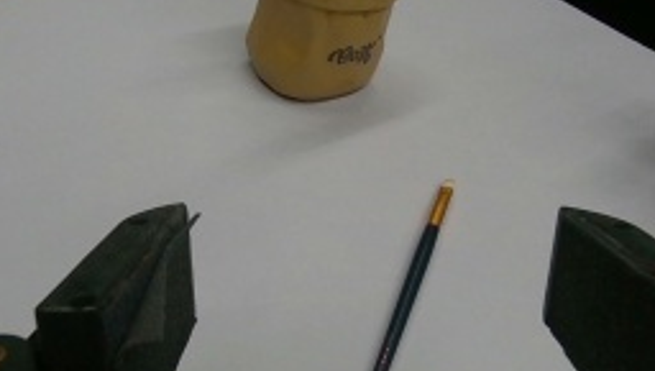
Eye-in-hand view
In this picture, how far from the camera is point (310, 108)?
[A] 8.9 cm
[B] 34.3 cm
[C] 17.4 cm
B
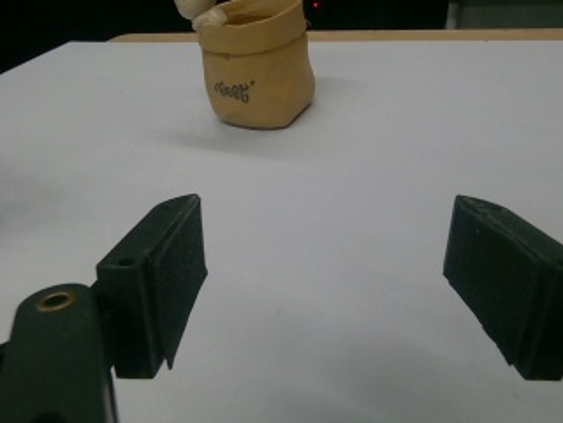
In this picture, how far from the camera is point (454, 381)?
[A] 13.2 cm
[B] 27.2 cm
A
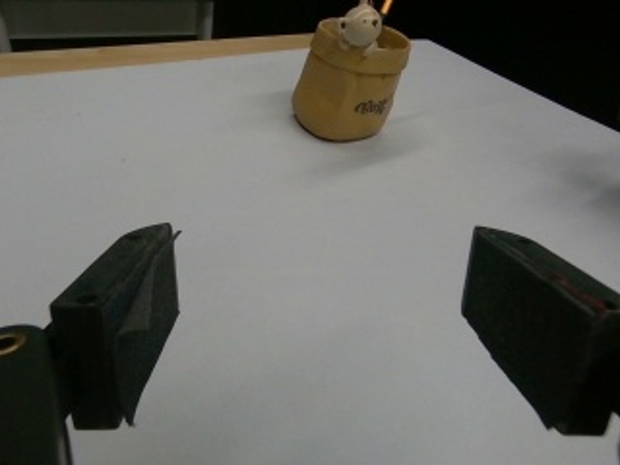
In this picture, how far from the camera is point (99, 212)?
[A] 39.9 cm
[B] 14.0 cm
[C] 67.4 cm
[D] 23.6 cm
D
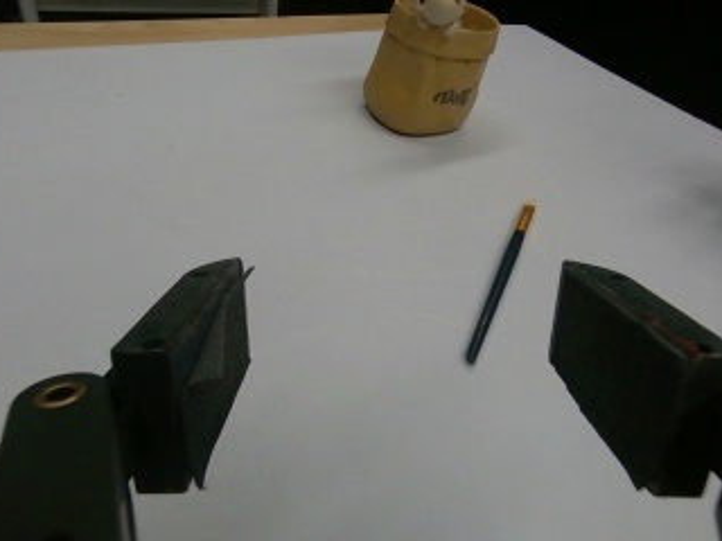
In this picture, how far from the camera is point (59, 300)?
[A] 33.2 cm
[B] 20.1 cm
B
